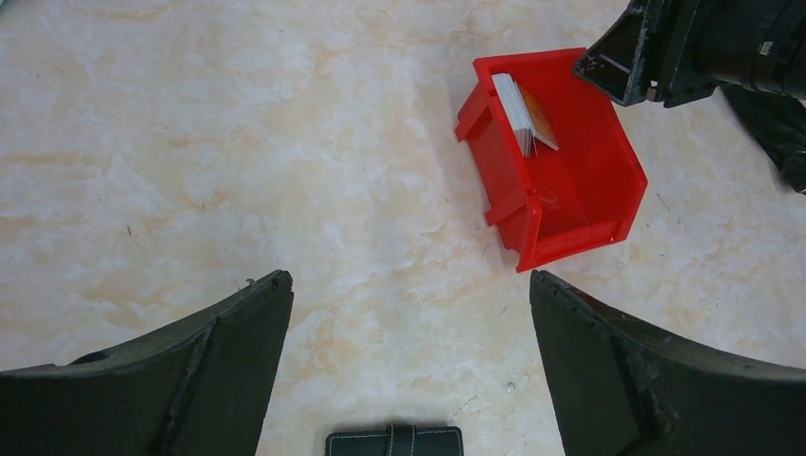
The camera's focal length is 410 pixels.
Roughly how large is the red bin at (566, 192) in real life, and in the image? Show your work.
Real size ≈ 18.2 cm
Opposite edges: (516, 55), (584, 250)
Size in the image = √((584 - 516)² + (250 - 55)²) = 207 px
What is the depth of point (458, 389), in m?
0.342
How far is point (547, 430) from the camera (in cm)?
35.1
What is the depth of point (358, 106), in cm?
39.3
